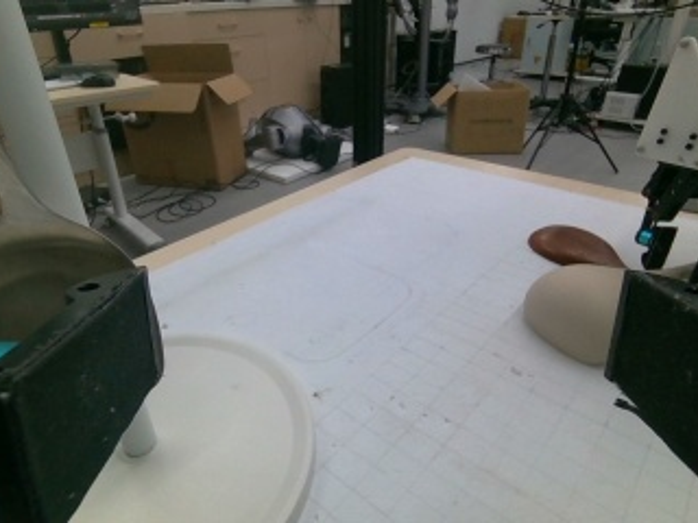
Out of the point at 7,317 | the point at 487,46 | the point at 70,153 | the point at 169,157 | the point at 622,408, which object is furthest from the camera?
the point at 487,46

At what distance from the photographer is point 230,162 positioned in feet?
8.007

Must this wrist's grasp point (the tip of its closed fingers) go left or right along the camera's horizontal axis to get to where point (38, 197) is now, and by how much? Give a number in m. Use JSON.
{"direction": "left", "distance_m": 0.133}

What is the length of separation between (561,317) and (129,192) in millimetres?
2431

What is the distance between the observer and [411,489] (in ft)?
0.874

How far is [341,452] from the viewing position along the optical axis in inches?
11.34

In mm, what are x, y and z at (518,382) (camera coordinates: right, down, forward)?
(119, 86, 338)

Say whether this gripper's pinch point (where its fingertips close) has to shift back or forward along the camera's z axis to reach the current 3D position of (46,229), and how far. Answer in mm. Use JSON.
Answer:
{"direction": "forward", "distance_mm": 55}

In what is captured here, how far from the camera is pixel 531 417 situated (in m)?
0.310

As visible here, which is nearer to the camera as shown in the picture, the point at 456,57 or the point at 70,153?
the point at 70,153

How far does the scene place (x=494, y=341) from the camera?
0.378m

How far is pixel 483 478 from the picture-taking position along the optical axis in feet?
0.892

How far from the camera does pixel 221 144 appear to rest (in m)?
2.346

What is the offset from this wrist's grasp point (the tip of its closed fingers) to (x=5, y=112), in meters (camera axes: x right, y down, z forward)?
(-0.134, -0.063, 0.057)

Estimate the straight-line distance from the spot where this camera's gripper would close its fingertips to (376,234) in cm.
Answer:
43.0

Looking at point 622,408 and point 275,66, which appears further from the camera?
point 275,66

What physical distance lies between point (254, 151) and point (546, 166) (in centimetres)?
165.8

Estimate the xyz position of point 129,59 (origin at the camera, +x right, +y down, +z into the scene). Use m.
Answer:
(-1.166, -1.073, 2.464)

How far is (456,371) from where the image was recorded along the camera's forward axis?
0.347 meters

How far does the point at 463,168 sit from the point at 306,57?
117.41 inches

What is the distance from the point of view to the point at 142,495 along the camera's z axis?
0.250 metres

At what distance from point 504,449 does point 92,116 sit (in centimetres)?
189.4

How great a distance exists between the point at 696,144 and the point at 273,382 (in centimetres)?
33.5

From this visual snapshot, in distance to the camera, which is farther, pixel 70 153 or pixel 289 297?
pixel 70 153

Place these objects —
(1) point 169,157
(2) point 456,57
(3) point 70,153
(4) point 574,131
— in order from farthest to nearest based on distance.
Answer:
(2) point 456,57, (4) point 574,131, (1) point 169,157, (3) point 70,153

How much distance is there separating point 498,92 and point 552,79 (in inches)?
91.58

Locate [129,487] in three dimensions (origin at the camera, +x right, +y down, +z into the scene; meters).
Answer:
(-0.120, 0.124, 0.254)
